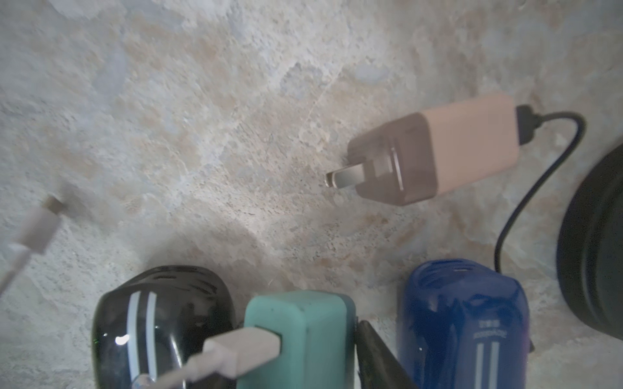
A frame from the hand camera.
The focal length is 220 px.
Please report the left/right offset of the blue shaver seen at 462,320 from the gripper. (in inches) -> right 2.6 in
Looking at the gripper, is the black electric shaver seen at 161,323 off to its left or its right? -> left
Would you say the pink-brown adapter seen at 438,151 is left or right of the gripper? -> right
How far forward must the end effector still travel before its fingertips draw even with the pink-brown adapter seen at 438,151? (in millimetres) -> 7 mm
